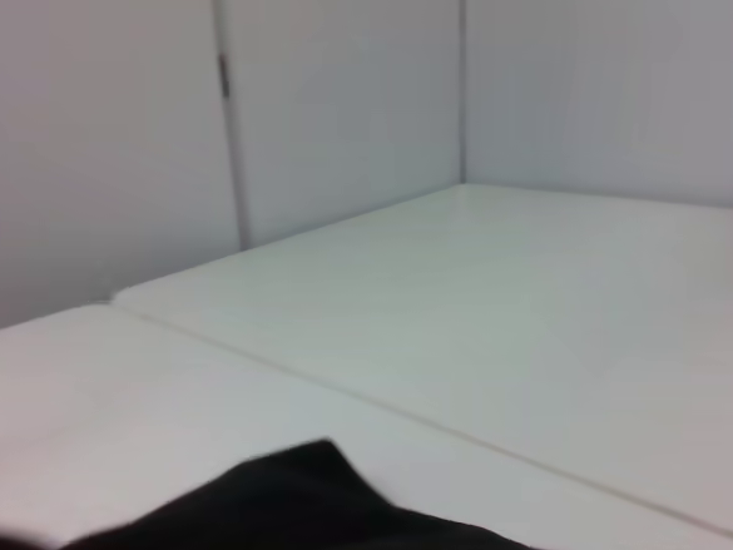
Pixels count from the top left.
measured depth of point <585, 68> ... 97.2 centimetres
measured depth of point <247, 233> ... 91.2 centimetres
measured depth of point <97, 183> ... 79.0 centimetres
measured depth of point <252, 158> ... 89.3 centimetres
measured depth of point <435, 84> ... 106.8 centimetres
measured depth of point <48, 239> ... 77.4 centimetres
